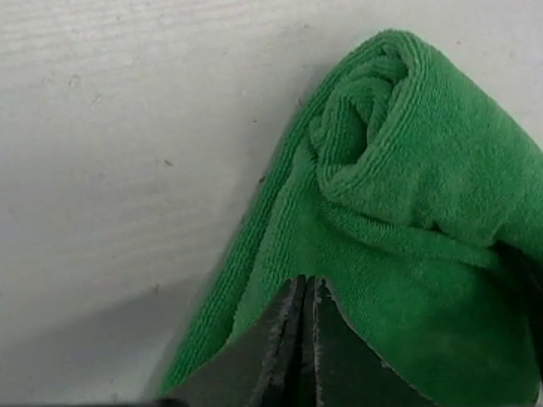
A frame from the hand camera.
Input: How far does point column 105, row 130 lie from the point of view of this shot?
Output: Approx. 17.9 centimeters.
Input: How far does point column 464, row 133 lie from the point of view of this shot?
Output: Approx. 17.7 centimeters.
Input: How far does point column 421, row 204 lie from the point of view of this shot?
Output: Approx. 18.7 centimeters.
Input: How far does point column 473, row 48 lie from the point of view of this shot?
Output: Approx. 23.1 centimeters.
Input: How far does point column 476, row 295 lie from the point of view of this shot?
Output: Approx. 22.1 centimeters.
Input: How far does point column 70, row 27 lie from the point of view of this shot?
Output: Approx. 17.2 centimeters.
